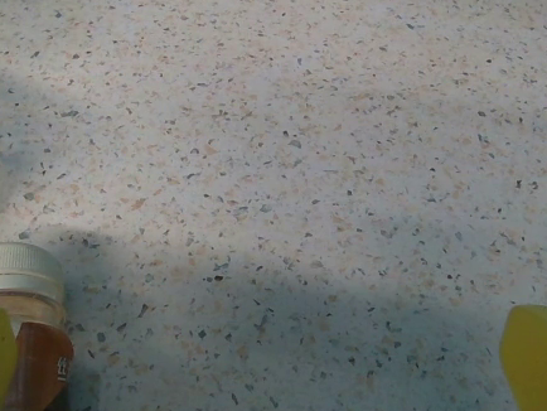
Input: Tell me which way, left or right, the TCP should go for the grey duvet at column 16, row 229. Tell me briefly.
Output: No grey duvet in view, so I can't say.
